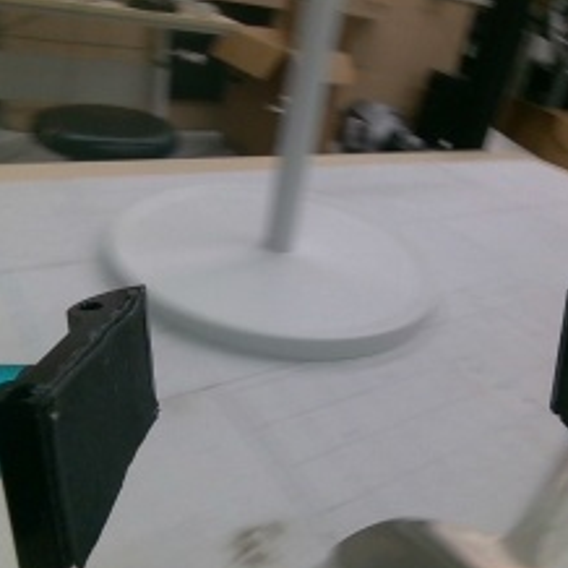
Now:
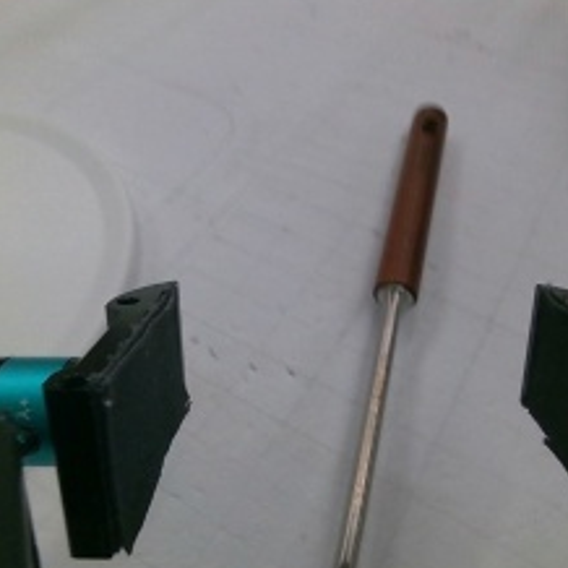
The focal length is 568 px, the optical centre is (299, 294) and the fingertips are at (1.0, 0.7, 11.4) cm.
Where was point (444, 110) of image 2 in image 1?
out of view
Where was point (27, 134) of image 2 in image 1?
[378, 227]
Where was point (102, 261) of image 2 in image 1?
[415, 298]
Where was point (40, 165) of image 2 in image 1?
[384, 243]
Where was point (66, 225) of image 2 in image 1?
[395, 274]
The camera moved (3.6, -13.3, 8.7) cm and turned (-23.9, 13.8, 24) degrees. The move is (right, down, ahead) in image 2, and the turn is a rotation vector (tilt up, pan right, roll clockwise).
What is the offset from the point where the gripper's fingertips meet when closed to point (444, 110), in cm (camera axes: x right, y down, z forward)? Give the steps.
In image 1: out of view, so can't triangulate
Depth ≈ 27.8 cm
Right of the camera = (x - centre x) · depth / focal length = (444 - 299) · 27.8 / 568 = 7.1 cm
Down from the camera = (y - centre y) · depth / focal length = (110 - 294) · 27.8 / 568 = -9.0 cm
Offset = (right, down, depth) - fingertips = (7.1, -9.0, 27.8) - (1.0, 0.7, 11.4) = (6.1, -9.7, 16.4) cm
If I closed now, would that point be between the fingertips? no
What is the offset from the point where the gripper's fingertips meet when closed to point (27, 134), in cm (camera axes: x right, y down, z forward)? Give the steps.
In image 1: (378, 227)
Lens distortion: small
Corrected for the turn = (378, 227) rotated by (23.9, -13.8, -24) degrees = (149, -38)
Parallax in y = -38 - 134 = -172 px
Pixels from centre = -38 - 294 = -332 px
Depth = (focal length · move down - pixels from centre · move ahead) / parallax = (568 · (-13.3) - (-332) · 8.7) / (-172) = (-7554.4 - (-2888.4)) / (-172) = -4666 / (-172) = 27.1 cm
Right of the camera = (x - centre x) · depth / focal length = (27 - 299) · 27.1 / 568 = -13.0 cm
Down from the camera = (y - centre y) · depth / focal length = (134 - 294) · 27.1 / 568 = -7.6 cm
Offset = (right, down, depth) - fingertips = (-13.0, -7.6, 27.1) - (1.0, 0.7, 11.4) = (-14.0, -8.3, 15.7) cm
If I closed now, would that point be between the fingertips? no
